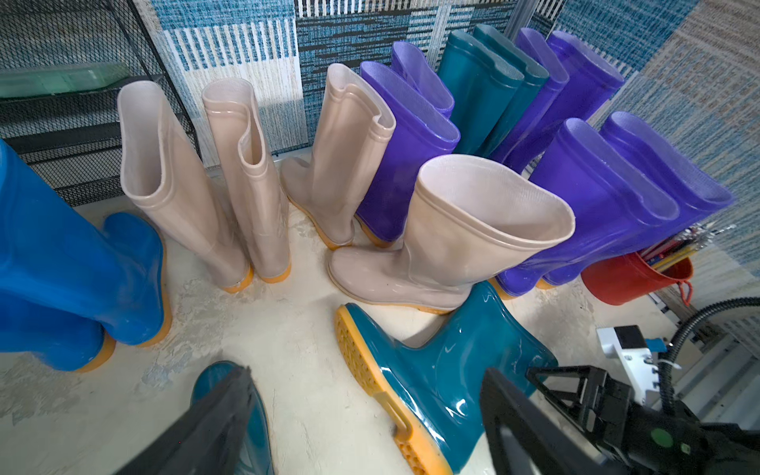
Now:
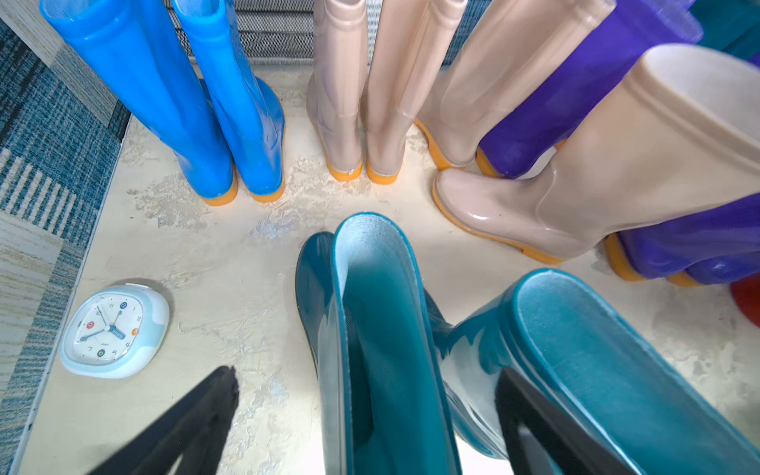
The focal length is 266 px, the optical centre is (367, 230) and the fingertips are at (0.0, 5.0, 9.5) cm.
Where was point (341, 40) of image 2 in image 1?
[156, 215]
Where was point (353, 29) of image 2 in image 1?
[162, 207]
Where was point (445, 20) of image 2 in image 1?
[253, 177]
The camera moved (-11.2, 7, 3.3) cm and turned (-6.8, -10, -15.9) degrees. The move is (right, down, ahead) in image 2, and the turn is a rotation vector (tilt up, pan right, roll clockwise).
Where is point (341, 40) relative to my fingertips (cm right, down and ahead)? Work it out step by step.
Same point in image 1: (156, 215)
Lens distortion: small
With the camera's turn undone = (156, 215) rotated by (6.8, 10, 15.9) degrees = (233, 140)
Disparity in x = 233 − 341 = -108 px
Pixels from centre = 233 − 367 = -134 px
Depth = (focal length × move right − pixels from centre × move ahead) / disparity = (266 × (-11.2) − (-134) × 3.3) / (-108) = (-2979.2 − (-442.2)) / (-108) = -2537 / (-108) = 23.5 cm
Right of the camera ≈ -2.3 cm
Down from the camera ≈ -15.8 cm
Offset = (right, down, depth) − fingertips = (-2.3, -15.8, 23.5) − (0.0, 5.0, 9.5) = (-2.3, -20.8, 14.0) cm
Would the fingertips close on that exact spot? no
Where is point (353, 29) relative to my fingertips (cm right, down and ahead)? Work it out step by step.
Same point in image 1: (162, 207)
Lens distortion: small
With the camera's turn undone = (162, 207) rotated by (6.8, 10, 15.9) degrees = (240, 134)
Disparity in x = 240 − 353 = -113 px
Pixels from centre = 240 − 367 = -127 px
Depth = (focal length × move right − pixels from centre × move ahead) / disparity = (266 × (-11.2) − (-127) × 3.3) / (-113) = (-2979.2 − (-419.1)) / (-113) = -2560.1 / (-113) = 22.7 cm
Right of the camera ≈ -1.2 cm
Down from the camera ≈ -16.1 cm
Offset = (right, down, depth) − fingertips = (-1.2, -16.1, 22.7) − (0.0, 5.0, 9.5) = (-1.2, -21.1, 13.2) cm
Would the fingertips close on that exact spot? no
